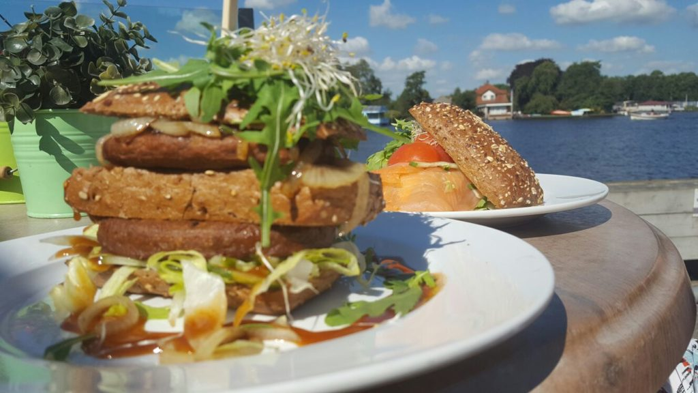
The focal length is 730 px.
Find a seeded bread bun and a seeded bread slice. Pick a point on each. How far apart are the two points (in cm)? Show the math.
Seeded bread bun: pixel (481, 155), depth ≈ 51.5 cm
Seeded bread slice: pixel (214, 197), depth ≈ 32.0 cm
Offset in the image plane ≈ 15.5 cm
Depth offset = 51.5 − 32.0 = 19.5 cm
Straight-line distance = √(offset in the image plane² + depth offset²) = √(15.5² + 19.5²) = 24.9 cm
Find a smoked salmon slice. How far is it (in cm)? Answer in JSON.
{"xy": [425, 190], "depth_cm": 50.5}
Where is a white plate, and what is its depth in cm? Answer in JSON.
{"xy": [551, 201], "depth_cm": 49.8}
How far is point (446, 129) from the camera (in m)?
0.538
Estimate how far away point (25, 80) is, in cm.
51.3
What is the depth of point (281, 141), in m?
0.301
